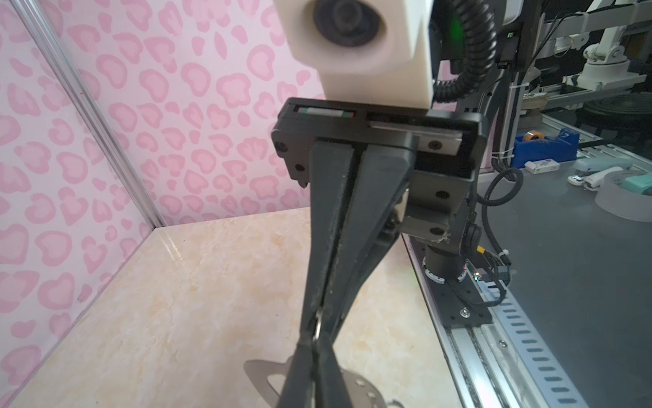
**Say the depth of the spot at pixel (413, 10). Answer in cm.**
7.1

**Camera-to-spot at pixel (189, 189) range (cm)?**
76.4

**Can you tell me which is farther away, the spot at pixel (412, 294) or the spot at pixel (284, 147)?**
spot at pixel (412, 294)

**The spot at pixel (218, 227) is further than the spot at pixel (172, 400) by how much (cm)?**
34.1

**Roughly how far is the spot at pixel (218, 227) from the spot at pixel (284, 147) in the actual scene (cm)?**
64.9

